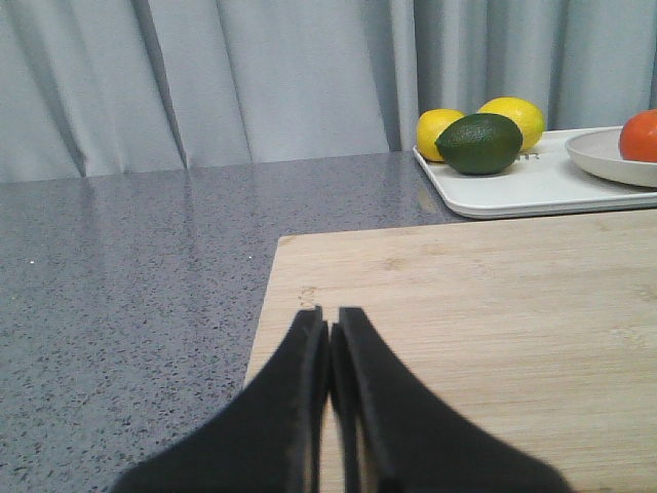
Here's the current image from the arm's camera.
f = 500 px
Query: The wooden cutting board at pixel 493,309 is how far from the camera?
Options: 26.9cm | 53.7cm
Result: 26.9cm
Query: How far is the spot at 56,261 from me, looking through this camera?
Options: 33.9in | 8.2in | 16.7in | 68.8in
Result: 16.7in
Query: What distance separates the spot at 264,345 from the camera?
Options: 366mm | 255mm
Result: 255mm
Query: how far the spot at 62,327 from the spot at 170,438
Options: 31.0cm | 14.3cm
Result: 14.3cm
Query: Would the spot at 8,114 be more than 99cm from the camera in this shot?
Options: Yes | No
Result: No
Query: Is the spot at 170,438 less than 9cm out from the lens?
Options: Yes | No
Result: No
